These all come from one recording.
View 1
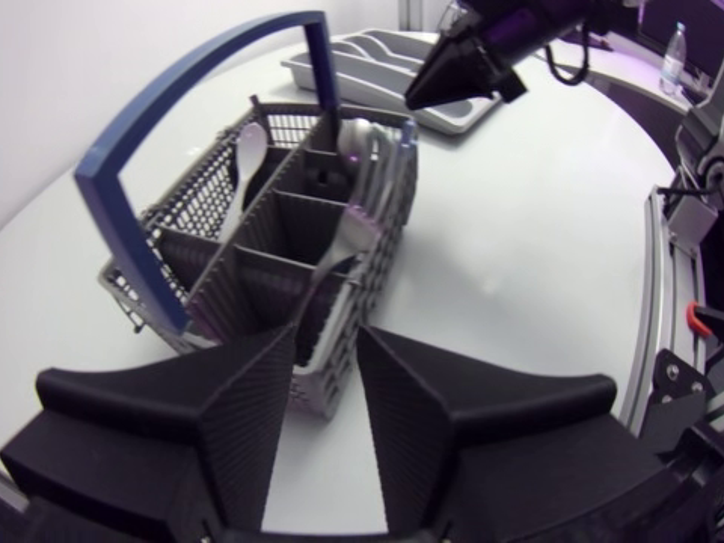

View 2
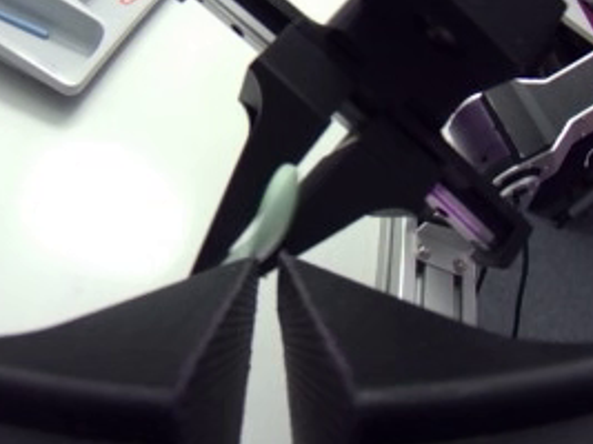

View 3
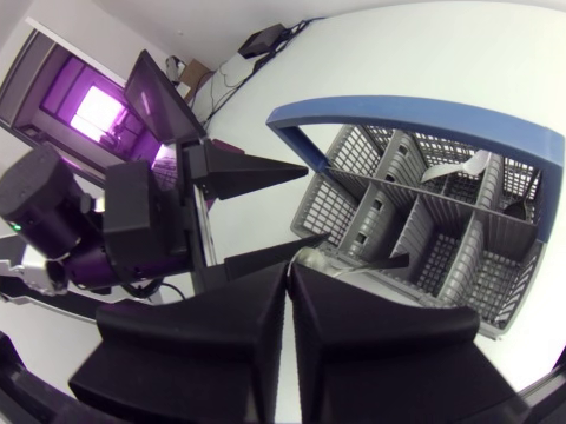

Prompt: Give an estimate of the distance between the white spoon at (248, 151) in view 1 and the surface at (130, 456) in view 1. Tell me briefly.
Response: Just about 25.5 centimetres.

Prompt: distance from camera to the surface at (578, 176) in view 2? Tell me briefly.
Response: About 164.8 centimetres from the camera.

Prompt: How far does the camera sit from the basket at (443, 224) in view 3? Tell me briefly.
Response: I'd estimate 22.1 centimetres.

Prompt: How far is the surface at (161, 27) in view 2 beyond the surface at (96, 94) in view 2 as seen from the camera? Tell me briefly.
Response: About 7.3 centimetres.

